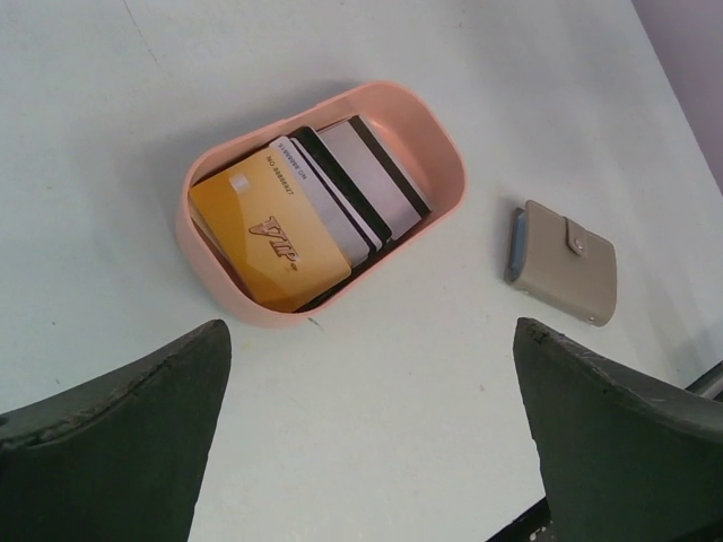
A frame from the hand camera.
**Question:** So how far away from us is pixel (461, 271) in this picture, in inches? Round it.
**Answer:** Its depth is about 14 inches.

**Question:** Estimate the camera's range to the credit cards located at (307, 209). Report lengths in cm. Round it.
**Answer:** 28 centimetres.

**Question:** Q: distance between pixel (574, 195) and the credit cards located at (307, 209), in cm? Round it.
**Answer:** roughly 30 centimetres

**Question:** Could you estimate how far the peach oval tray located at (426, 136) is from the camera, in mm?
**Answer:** Roughly 344 millimetres from the viewpoint.

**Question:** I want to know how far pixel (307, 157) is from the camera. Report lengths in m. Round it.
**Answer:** Approximately 0.29 metres.

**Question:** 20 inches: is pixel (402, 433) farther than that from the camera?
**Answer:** no

